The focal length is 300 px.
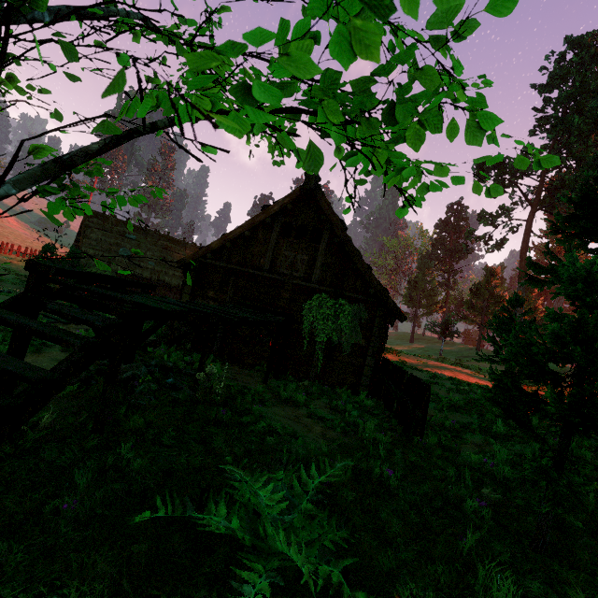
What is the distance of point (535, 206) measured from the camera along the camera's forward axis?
107 feet

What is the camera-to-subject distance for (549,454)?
236 inches

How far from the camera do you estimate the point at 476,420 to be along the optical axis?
9.19 m

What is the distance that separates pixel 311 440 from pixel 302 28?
490cm

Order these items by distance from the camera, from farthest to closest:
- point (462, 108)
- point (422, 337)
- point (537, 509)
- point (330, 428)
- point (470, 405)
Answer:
point (422, 337)
point (470, 405)
point (330, 428)
point (537, 509)
point (462, 108)

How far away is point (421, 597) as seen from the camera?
90.5 inches

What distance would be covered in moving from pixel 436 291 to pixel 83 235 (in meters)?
46.7

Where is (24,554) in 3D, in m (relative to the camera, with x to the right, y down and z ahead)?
(-1.92, 1.79, 2.10)

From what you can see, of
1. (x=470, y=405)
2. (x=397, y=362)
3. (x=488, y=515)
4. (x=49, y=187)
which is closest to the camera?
(x=49, y=187)

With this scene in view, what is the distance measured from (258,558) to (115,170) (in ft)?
273

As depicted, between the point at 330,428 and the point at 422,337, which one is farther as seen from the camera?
the point at 422,337

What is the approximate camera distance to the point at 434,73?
3.77 feet

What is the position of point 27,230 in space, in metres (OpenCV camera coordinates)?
(-52.57, -13.30, 57.91)

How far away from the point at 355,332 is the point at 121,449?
9155 mm

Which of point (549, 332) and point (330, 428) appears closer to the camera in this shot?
point (549, 332)

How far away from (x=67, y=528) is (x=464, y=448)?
7.16 m

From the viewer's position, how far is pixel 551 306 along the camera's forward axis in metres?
64.3

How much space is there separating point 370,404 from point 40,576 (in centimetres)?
803

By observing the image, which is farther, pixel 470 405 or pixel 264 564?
pixel 470 405

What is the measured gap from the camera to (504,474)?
495 cm

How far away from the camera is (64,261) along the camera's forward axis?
19.4m

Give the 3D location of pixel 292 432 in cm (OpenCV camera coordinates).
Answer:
(-10, 216, 484)

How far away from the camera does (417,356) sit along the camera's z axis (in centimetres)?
2548
